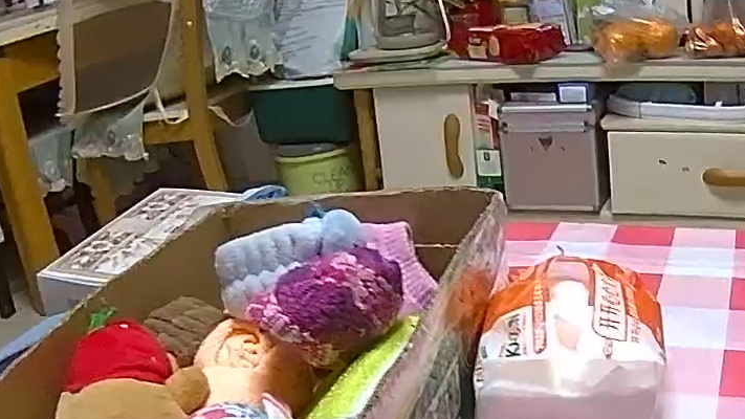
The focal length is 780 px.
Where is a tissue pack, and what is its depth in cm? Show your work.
Location: (570, 367)
Endpoints: (475, 362), (666, 362)
Size in the image = 666 − 475 = 191 px
Physical size ≈ 9.6 cm
Depth = focal length × physical size ÷ size in the image = 780 × 9.6 ÷ 191 = 39.2 cm
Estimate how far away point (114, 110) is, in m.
1.74
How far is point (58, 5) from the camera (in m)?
1.41
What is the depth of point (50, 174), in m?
1.77
